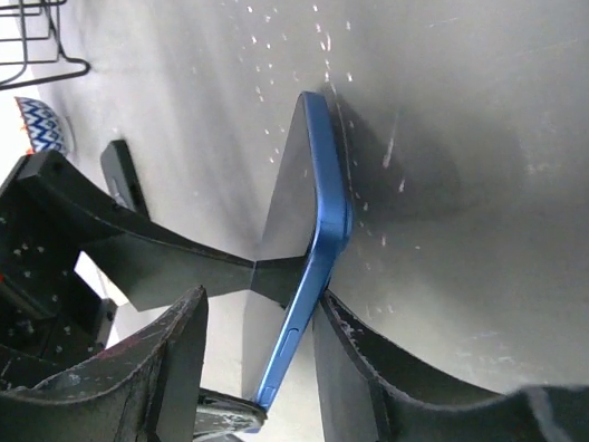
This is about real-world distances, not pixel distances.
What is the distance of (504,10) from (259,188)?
0.13 m

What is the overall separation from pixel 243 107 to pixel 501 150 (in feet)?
0.41

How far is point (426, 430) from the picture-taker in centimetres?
4.8

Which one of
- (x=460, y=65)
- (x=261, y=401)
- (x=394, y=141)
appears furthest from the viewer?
(x=261, y=401)

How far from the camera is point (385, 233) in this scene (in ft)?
0.50

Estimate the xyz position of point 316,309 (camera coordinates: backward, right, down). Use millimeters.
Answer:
(-127, 6, 26)

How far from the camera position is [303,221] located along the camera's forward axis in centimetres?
12.8

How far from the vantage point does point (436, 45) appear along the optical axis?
0.12 meters

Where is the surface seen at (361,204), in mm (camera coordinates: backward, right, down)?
(-158, 24, -6)

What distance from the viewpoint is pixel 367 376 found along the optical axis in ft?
0.25

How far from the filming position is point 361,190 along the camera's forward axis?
157 millimetres

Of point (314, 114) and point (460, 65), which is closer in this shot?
point (460, 65)

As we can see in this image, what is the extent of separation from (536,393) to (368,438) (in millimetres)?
37

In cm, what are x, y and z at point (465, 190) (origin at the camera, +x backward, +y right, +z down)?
(-12.4, 4.7, -0.8)

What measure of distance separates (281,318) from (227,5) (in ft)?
0.47

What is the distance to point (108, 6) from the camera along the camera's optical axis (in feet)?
1.07

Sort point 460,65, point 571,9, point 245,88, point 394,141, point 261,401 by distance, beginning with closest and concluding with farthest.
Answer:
point 571,9 → point 460,65 → point 394,141 → point 261,401 → point 245,88

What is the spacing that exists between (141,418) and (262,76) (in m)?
0.15

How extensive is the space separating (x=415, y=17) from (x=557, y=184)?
0.189 feet

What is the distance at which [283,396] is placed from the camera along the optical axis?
0.25 m

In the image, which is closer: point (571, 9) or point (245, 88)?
point (571, 9)

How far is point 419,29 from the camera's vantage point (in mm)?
122
